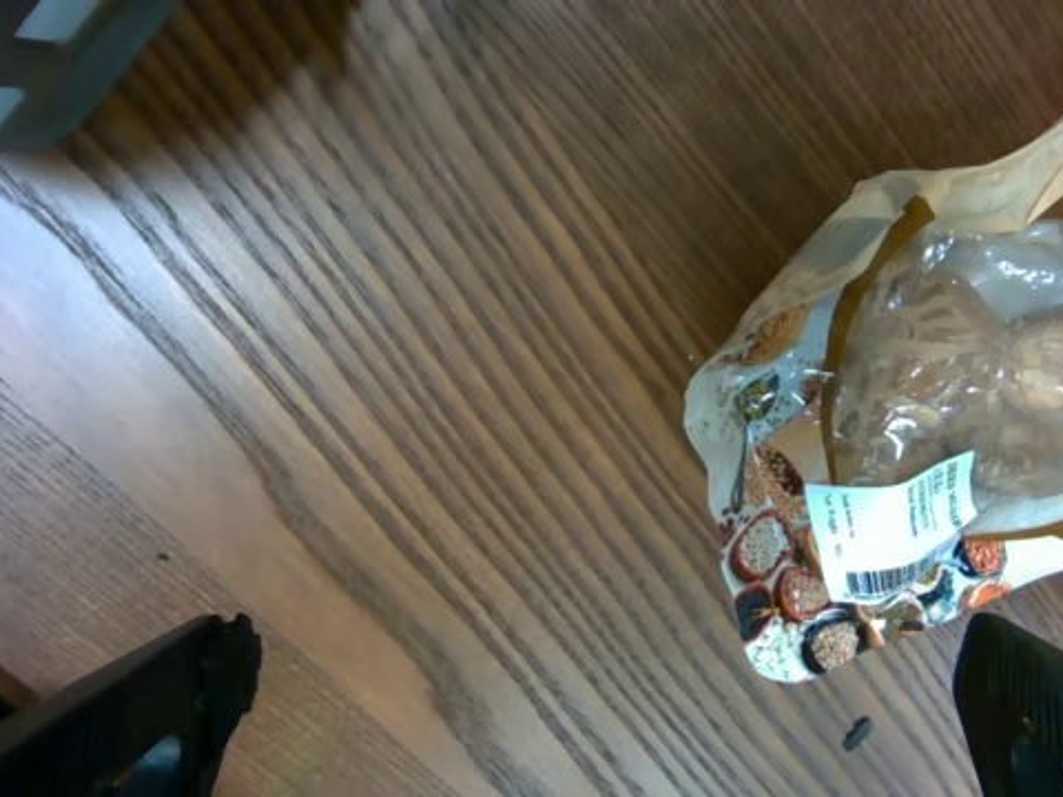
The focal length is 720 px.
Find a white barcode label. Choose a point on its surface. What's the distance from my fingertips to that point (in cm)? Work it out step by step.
Where the fingertips would meet: at (593, 654), depth: about 9.5 cm
White barcode label: at (886, 528), depth: about 17.2 cm
Ahead = object depth - fingertip depth = 17.2 - 9.5 = 7.7 cm
Right of the fingertips: about 6.9 cm
Down from the fingertips: about -0.3 cm
Total distance = sqrt(ahead^2 + right^2 + down^2) = sqrt(7.7^2 + 6.9^2 + (-0.3)^2) = 10.3 cm
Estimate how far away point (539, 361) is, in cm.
18.7
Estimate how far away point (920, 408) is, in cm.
15.2
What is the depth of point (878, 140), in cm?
17.0
